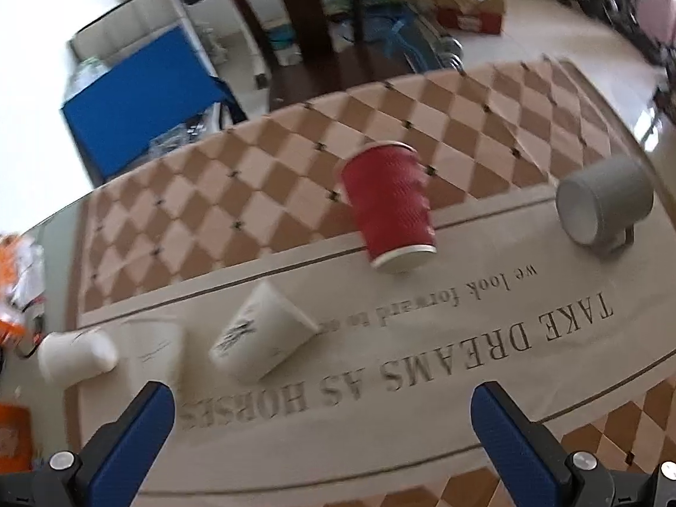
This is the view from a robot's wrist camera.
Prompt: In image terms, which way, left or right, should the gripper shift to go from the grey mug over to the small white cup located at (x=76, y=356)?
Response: left

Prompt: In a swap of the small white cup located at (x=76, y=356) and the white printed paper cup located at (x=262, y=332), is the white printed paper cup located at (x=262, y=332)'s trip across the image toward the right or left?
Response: left

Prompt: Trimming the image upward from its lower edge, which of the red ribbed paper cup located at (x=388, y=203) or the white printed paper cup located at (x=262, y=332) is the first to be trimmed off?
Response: the white printed paper cup

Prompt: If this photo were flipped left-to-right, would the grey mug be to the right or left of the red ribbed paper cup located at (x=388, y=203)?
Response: left

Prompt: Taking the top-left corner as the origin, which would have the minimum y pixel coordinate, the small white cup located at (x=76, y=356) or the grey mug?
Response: the grey mug

